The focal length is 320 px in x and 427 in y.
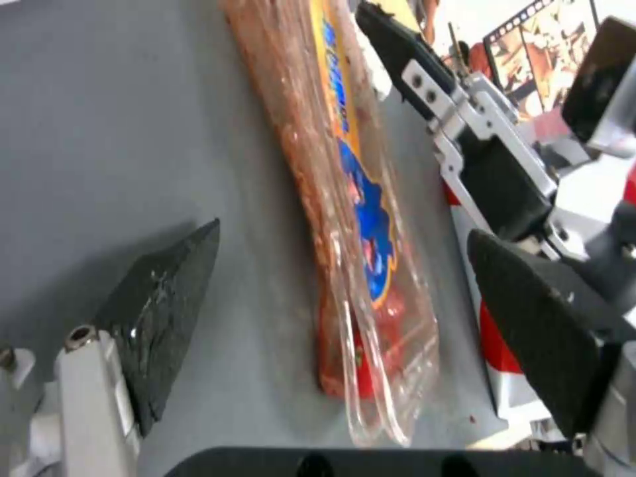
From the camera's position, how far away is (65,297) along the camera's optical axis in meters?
0.09

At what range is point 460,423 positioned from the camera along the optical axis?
271 millimetres

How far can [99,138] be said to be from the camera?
0.11 m

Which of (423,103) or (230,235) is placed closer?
(230,235)

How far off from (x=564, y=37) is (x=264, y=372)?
1.59 metres

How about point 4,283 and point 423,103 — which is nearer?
point 4,283

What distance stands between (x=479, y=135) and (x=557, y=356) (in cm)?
11.0

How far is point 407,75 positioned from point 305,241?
9.1 centimetres

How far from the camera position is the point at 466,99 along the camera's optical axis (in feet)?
0.56

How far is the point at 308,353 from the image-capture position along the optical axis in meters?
0.16

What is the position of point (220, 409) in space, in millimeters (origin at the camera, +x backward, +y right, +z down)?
(-118, -36, 47)

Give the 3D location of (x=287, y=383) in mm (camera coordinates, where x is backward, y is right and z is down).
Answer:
(-144, -14, 48)

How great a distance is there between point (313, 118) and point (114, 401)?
117mm

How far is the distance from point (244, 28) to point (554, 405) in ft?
0.59

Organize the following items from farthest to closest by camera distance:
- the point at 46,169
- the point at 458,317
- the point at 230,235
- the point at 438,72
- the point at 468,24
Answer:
1. the point at 468,24
2. the point at 458,317
3. the point at 438,72
4. the point at 230,235
5. the point at 46,169

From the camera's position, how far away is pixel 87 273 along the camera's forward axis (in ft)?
0.32

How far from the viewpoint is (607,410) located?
0.227ft

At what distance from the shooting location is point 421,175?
0.38 m

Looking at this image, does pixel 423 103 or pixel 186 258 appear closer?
pixel 186 258

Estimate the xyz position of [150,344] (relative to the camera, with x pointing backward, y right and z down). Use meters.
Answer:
(-0.080, -0.042, 0.020)

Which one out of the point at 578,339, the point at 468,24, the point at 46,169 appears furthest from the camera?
the point at 468,24

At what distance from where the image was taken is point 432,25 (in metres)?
1.71

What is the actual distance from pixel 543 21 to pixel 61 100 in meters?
1.58
